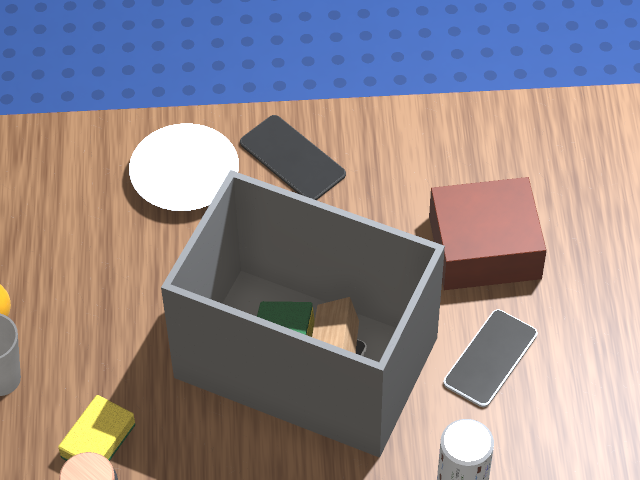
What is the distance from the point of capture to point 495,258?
8.189 ft

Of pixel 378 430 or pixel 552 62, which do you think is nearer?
pixel 378 430

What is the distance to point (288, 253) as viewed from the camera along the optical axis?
2.48 meters

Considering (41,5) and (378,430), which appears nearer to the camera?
(378,430)

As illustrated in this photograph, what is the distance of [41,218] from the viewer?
2622mm

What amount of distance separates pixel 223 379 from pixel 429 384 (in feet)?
0.91

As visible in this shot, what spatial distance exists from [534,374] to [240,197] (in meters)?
0.46

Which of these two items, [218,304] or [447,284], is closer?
[218,304]

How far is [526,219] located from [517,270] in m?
0.07

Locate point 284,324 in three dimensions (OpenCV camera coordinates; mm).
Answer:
(-47, 113, 2452)

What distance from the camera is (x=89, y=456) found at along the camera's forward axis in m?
2.26

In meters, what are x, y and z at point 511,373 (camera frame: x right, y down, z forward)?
(0.257, 0.179, 2.468)

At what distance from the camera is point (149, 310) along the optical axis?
253.1cm

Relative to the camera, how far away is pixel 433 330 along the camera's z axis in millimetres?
2452

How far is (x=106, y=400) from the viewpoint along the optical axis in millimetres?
2414

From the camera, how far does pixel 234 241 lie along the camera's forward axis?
8.158ft

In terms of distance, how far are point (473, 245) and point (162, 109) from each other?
0.54 meters
